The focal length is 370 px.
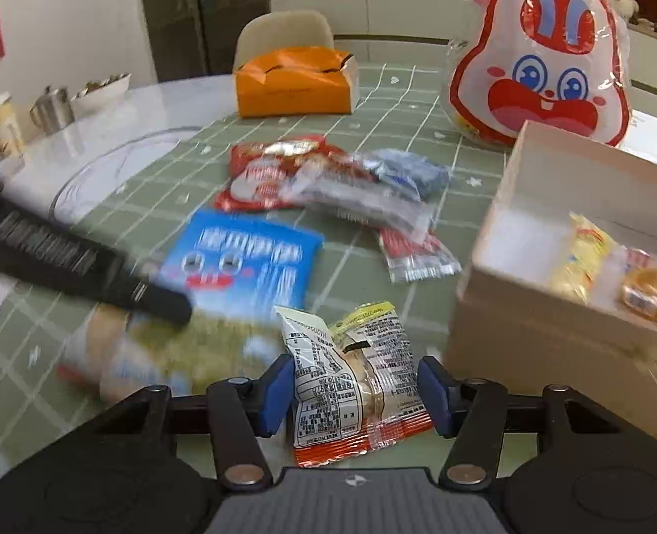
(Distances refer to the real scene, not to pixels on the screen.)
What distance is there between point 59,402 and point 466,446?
0.23 metres

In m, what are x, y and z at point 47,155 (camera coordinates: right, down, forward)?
(-0.585, -0.231, 0.590)

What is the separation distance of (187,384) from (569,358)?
0.542 feet

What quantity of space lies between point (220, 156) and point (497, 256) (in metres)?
0.31

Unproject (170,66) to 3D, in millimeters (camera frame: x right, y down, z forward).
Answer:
(-860, -1065, 1671)

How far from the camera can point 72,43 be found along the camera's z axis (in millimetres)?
1244

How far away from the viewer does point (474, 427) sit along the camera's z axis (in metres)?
0.07

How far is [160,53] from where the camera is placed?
165.1 centimetres

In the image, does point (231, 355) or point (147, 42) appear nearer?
point (231, 355)

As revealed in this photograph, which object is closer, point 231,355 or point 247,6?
point 231,355

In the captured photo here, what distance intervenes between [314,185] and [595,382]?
0.23 metres

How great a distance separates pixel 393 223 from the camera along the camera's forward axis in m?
0.25

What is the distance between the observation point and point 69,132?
689 mm

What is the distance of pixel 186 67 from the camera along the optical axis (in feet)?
5.36

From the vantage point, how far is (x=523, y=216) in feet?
0.86

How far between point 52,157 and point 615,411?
857 millimetres

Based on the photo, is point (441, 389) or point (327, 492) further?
point (441, 389)

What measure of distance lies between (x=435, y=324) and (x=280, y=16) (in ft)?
4.51

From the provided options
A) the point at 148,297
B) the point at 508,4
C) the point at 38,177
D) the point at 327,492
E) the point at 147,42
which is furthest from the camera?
the point at 147,42

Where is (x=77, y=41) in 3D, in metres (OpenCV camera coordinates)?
(-1.236, -1.083, 1.262)

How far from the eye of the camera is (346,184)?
27.3 cm

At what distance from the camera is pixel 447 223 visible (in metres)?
0.27

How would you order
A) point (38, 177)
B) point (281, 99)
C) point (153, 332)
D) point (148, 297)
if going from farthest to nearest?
point (38, 177) → point (281, 99) → point (153, 332) → point (148, 297)
